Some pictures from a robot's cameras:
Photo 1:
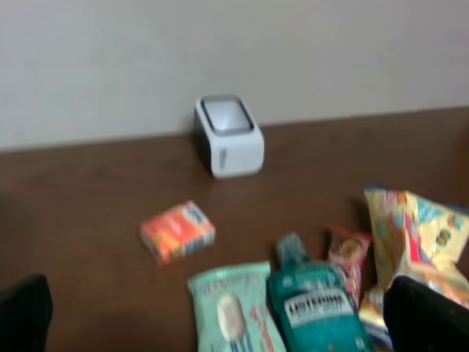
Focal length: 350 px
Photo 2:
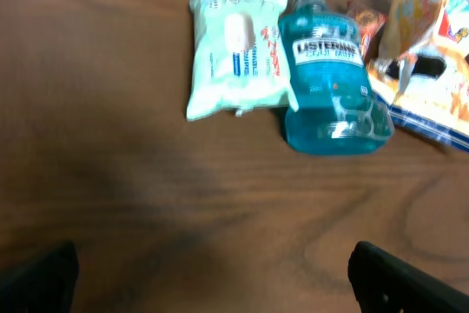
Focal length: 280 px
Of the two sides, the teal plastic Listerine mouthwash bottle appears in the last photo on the right.
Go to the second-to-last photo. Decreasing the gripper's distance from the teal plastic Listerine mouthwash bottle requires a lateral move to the right.
